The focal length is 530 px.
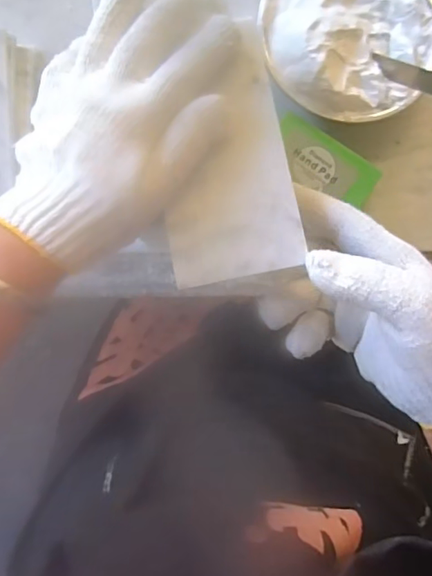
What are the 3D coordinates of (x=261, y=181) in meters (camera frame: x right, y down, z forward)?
(0.026, -0.061, 0.298)

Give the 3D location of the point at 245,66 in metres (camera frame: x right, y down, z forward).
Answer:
(0.017, -0.128, 0.293)

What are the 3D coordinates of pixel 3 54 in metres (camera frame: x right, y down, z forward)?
(-0.167, -0.182, 0.399)

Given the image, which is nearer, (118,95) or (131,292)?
(118,95)

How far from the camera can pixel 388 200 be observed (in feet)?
1.547

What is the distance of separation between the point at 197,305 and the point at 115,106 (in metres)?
0.412

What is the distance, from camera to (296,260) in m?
0.295

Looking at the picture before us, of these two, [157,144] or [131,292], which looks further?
[131,292]

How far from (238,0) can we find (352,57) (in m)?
0.119

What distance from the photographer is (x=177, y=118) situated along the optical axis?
0.897 ft

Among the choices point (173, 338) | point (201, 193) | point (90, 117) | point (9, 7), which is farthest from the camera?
point (173, 338)

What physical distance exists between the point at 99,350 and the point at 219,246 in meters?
0.368

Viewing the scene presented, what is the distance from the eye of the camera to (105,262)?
0.432 meters

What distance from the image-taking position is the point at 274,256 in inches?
11.70

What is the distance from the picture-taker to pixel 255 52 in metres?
0.294

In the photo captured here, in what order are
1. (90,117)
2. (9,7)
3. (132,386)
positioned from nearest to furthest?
(90,117) → (9,7) → (132,386)

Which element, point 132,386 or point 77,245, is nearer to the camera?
point 77,245

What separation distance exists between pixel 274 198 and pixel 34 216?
0.130 m

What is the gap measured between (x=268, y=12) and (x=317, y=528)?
36.6 cm

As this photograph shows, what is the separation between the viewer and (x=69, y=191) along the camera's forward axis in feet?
0.873

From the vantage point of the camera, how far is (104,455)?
17.10 inches

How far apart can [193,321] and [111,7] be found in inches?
15.74

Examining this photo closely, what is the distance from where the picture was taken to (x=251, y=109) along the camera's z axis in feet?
0.974
